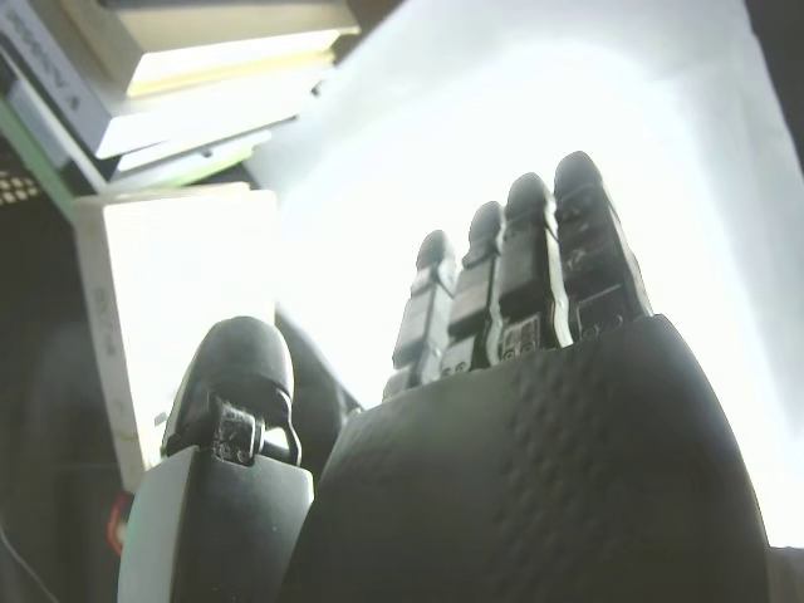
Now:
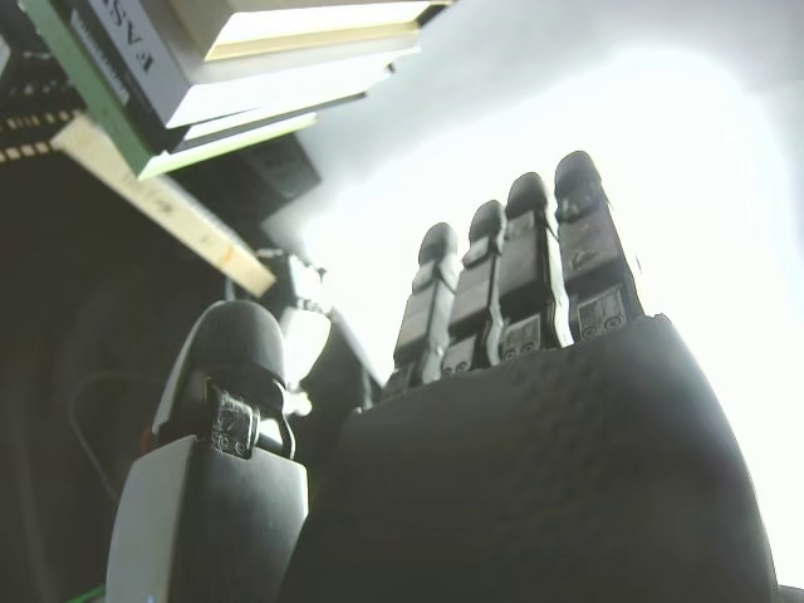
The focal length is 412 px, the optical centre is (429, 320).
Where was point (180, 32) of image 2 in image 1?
[102, 74]
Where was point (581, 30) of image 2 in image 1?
[488, 46]
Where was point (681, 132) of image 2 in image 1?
[589, 129]
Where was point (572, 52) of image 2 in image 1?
[483, 66]
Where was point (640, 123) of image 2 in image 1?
[552, 125]
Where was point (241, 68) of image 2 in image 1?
[161, 101]
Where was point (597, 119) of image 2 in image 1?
[515, 125]
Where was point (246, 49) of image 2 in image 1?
[165, 84]
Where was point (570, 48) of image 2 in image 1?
[482, 62]
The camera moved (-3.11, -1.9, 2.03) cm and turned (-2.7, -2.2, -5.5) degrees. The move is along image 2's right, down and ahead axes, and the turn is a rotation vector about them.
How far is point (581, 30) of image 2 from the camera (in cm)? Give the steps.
Match in image 1: (488, 46)
Lens distortion: small
Corrected for the turn = (488, 46) rotated by (2.7, 2.2, 5.5) degrees = (535, 23)
Shift in x = 535 - 581 = -46 px
Pixels from centre = 535 - 429 = 106 px
Depth = (focal length * move right - pixels from centre * move ahead) / shift = (412 * (-3.11) - 106 * 2.03) / (-46) = (-1281.32 - 215.18) / (-46) = -1496.5 / (-46) = 32.5 cm
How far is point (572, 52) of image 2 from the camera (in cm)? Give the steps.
Match in image 1: (483, 66)
Lens distortion: small
Corrected for the turn = (483, 66) rotated by (2.7, 2.2, 5.5) degrees = (527, 44)
Shift in x = 527 - 572 = -45 px
Pixels from centre = 527 - 429 = 98 px
Depth = (focal length * move right - pixels from centre * move ahead) / shift = (412 * (-3.11) - 98 * 2.03) / (-45) = (-1281.32 - 198.94) / (-45) = -1480.26 / (-45) = 32.9 cm
